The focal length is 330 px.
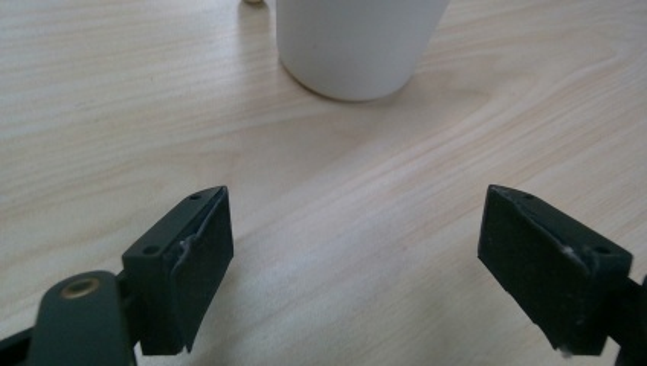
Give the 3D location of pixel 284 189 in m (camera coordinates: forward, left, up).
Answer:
(0.129, 0.015, -0.003)

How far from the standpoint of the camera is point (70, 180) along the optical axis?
4.67 inches

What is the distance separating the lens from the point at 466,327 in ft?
0.37

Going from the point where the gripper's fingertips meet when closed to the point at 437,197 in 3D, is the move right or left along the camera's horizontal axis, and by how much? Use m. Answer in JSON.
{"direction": "right", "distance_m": 0.038}

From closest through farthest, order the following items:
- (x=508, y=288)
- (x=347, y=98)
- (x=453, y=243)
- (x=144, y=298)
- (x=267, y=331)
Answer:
(x=144, y=298) → (x=508, y=288) → (x=267, y=331) → (x=453, y=243) → (x=347, y=98)

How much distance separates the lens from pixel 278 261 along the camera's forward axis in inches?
4.55

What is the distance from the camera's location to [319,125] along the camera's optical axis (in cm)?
14.7

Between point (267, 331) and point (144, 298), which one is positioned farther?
point (267, 331)

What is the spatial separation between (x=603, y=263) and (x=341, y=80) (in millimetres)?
109

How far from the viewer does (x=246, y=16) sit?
0.18 metres

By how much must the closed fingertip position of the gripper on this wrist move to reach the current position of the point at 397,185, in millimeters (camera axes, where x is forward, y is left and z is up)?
(24, -21, 7)

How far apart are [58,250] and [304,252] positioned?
8.0 centimetres

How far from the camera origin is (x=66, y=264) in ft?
0.34

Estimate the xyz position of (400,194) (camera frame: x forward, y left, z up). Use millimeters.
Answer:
(136, -31, -5)

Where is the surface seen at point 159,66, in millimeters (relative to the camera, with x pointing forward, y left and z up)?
(151, 75, 54)

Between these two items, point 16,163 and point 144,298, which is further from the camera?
point 16,163

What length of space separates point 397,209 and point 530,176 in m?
0.07

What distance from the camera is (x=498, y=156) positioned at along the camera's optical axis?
153 mm

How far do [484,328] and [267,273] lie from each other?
78mm

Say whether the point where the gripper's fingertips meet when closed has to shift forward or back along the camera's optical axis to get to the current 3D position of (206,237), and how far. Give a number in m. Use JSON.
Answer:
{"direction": "back", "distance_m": 0.035}

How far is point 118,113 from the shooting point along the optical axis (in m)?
0.14

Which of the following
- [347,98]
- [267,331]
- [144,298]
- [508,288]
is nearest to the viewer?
[144,298]

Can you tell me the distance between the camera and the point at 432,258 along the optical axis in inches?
4.89

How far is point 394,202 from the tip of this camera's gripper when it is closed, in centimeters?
2.7

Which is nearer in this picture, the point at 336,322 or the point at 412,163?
the point at 336,322

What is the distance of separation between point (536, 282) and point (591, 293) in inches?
0.50

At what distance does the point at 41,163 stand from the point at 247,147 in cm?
7.4
